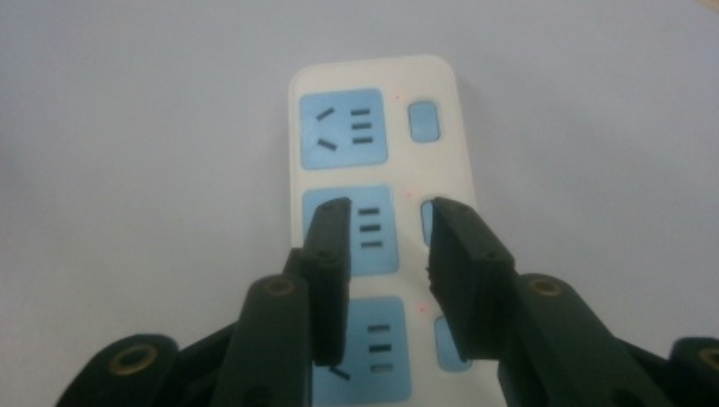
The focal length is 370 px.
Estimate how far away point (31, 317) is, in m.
0.165
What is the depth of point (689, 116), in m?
0.177
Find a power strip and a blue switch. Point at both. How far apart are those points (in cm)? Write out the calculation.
Power strip: at (379, 143), depth ≈ 14.8 cm
Blue switch: at (423, 109), depth ≈ 15.2 cm
Offset across the image ≈ 2.3 cm
Depth offset = 15.2 - 14.8 = 0.4 cm
Total distance = √(offset across the image² + depth offset²) = √(2.3² + 0.4²) = 2.3 cm
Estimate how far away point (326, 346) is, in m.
0.079
